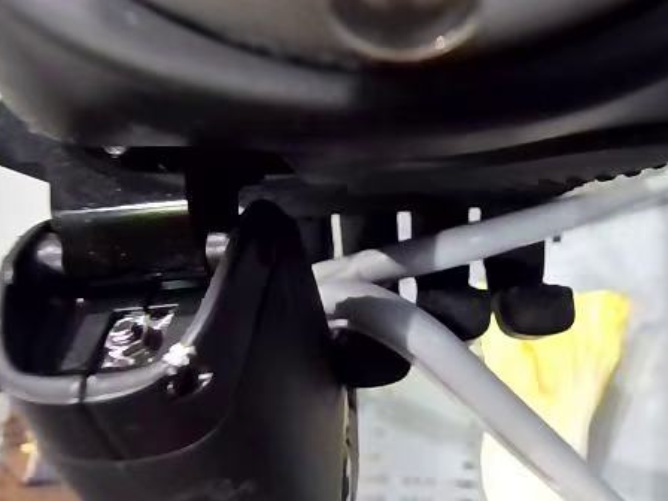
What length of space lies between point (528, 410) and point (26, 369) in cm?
10.4

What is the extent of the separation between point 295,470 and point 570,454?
0.279 ft

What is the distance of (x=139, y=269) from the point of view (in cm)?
6.3

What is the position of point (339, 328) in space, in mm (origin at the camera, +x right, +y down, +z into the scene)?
(1, 17, 94)

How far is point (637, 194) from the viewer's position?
143 mm

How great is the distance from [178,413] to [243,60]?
38mm

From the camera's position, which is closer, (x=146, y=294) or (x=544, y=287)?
(x=146, y=294)

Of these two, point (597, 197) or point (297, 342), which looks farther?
point (597, 197)

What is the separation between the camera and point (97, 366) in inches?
2.13

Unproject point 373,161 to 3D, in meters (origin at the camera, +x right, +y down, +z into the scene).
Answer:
(0.005, -0.012, 0.060)

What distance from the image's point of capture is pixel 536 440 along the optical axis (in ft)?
0.357

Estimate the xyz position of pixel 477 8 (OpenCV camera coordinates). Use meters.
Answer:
(0.014, -0.023, 0.044)

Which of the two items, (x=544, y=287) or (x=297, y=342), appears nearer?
(x=297, y=342)

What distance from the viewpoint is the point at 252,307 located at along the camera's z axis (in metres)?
0.059

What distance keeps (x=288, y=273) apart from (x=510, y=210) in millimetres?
62

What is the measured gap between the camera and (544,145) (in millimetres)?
62

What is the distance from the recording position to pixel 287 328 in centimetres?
6.6

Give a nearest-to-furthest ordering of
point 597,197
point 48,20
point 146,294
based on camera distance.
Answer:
point 48,20 → point 146,294 → point 597,197

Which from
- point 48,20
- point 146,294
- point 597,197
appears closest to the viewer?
point 48,20

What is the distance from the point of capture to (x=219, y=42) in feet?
0.152

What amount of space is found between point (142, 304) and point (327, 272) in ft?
0.154

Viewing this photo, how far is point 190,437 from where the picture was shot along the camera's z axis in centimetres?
5.2

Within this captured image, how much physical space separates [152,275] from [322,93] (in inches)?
1.35
